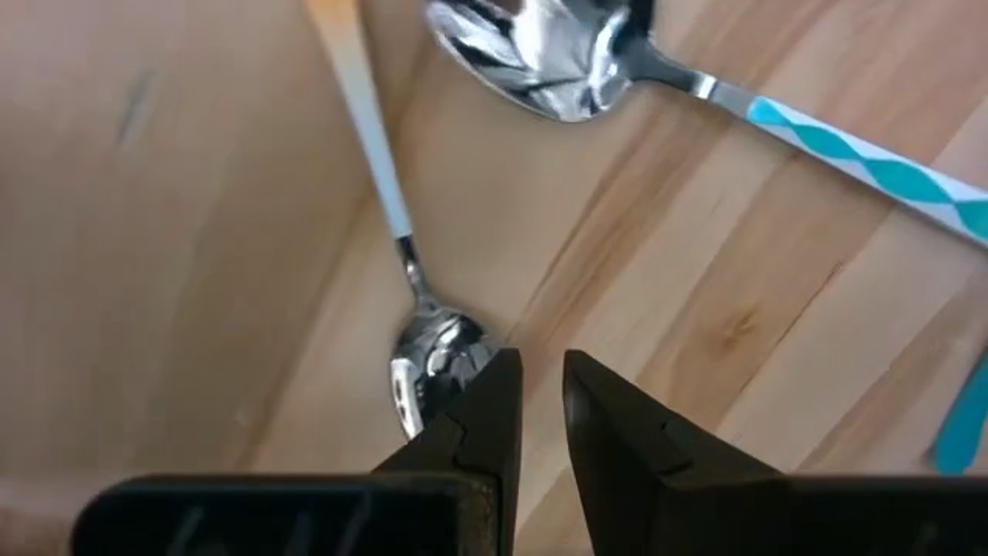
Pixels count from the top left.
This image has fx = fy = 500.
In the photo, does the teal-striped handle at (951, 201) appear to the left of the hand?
nope

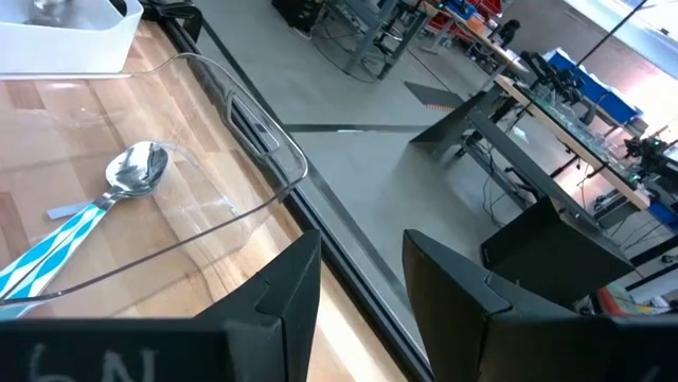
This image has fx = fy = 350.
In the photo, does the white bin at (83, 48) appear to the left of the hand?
yep

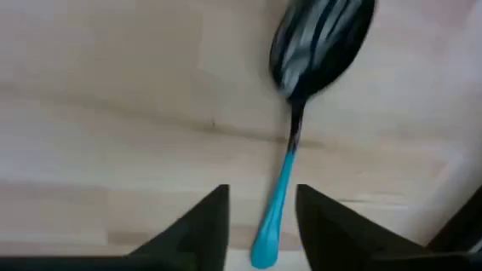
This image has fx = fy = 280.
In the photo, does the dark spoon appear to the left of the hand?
nope

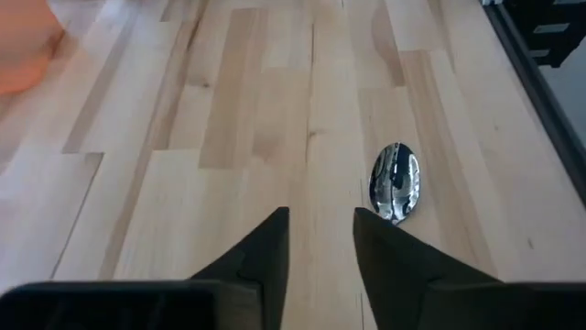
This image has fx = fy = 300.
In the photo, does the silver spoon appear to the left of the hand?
nope

